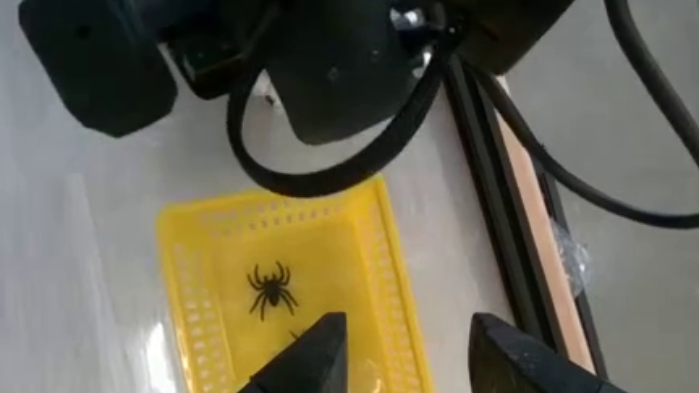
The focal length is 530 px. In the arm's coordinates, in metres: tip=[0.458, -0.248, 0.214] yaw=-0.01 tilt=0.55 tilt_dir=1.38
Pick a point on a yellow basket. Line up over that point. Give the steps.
Yellow basket: at (329, 238)
Where the gripper would land: (349, 349)
Offset right in the picture: about -0.014 m
Offset up in the picture: about 0.064 m
Picture right, in the arm's axes = (cos(yaw), sin(yaw)) = (cos(-0.01), sin(-0.01)) = (1.000, -0.010)
Picture up, in the arm's axes = (-sin(yaw), cos(yaw)) = (0.010, 1.000)
Move = offset right * picture right + offset up * picture up = -0.014 * (1.000, -0.010) + 0.064 * (0.010, 1.000) = (-0.013, 0.064) m
Target = tip + move = (0.458, -0.248) + (-0.013, 0.064) = (0.445, -0.184) m
Length of the move = sqrt((-0.013)^2 + 0.064^2) = 0.065 m
Lined up to begin with (within 0.02 m)? 0.065 >= 0.02, so no
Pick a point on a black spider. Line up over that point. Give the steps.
Black spider: at (271, 287)
Where the gripper would land: (349, 349)
Offset right in the picture: about -0.046 m
Offset up in the picture: about 0.035 m
Picture right, in the arm's axes = (cos(yaw), sin(yaw)) = (cos(-0.01), sin(-0.01)) = (1.000, -0.010)
Picture up, in the arm's axes = (-sin(yaw), cos(yaw)) = (0.010, 1.000)
Move = offset right * picture right + offset up * picture up = -0.046 * (1.000, -0.010) + 0.035 * (0.010, 1.000) = (-0.046, 0.035) m
Target = tip + move = (0.458, -0.248) + (-0.046, 0.035) = (0.412, -0.213) m
Length of the move = sqrt((-0.046)^2 + 0.035^2) = 0.058 m
Lined up to begin with (within 0.02 m)? 0.058 >= 0.02, so no
